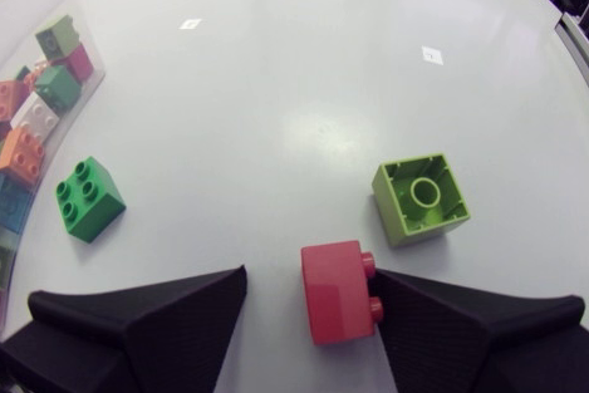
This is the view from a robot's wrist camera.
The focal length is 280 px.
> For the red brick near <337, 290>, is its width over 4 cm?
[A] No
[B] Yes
A
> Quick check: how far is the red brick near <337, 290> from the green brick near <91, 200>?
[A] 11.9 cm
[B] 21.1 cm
A
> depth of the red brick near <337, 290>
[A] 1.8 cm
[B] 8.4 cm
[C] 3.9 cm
B
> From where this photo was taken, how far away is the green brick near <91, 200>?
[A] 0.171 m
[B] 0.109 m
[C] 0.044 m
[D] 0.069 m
B
